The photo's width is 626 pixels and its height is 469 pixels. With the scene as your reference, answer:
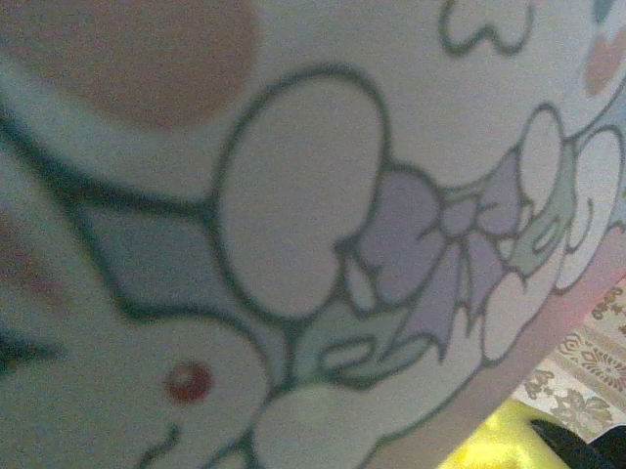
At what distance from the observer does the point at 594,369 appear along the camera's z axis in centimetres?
48.2

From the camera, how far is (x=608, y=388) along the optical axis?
471 mm

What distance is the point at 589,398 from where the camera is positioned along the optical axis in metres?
0.482

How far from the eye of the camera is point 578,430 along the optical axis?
485mm

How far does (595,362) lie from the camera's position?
1.580 ft

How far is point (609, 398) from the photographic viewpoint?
0.470m

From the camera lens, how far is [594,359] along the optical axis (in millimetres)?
483

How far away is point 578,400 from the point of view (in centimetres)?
48.9

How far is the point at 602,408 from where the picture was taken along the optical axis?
1.553 feet
